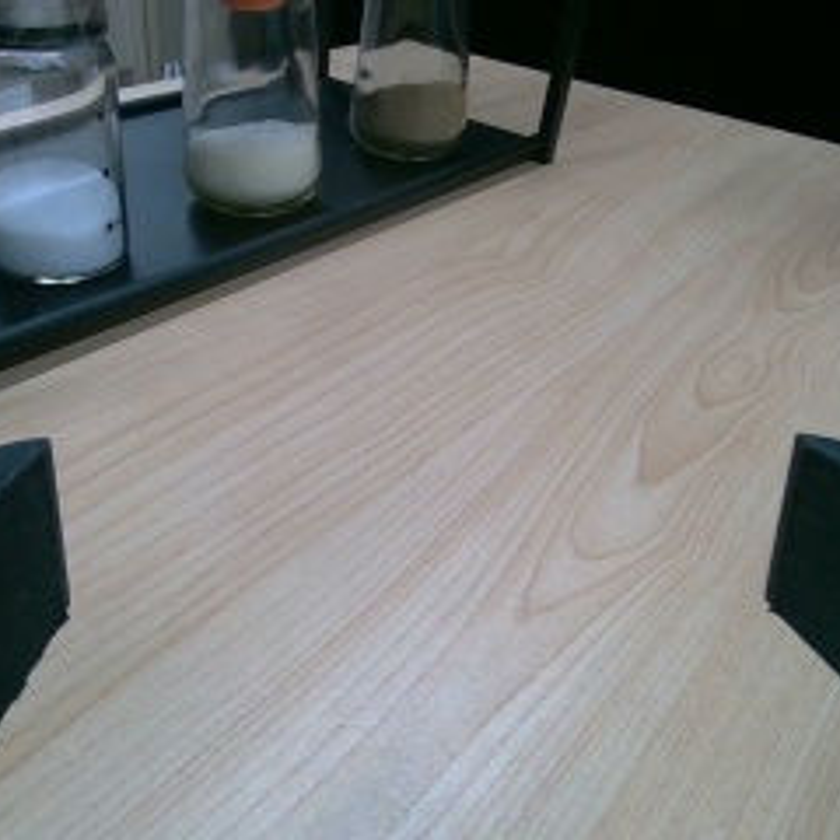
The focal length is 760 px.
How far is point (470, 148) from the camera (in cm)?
45.5
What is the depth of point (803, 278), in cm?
37.3
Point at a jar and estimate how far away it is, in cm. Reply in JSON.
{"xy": [250, 85], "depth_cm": 33.3}
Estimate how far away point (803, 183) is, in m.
0.480
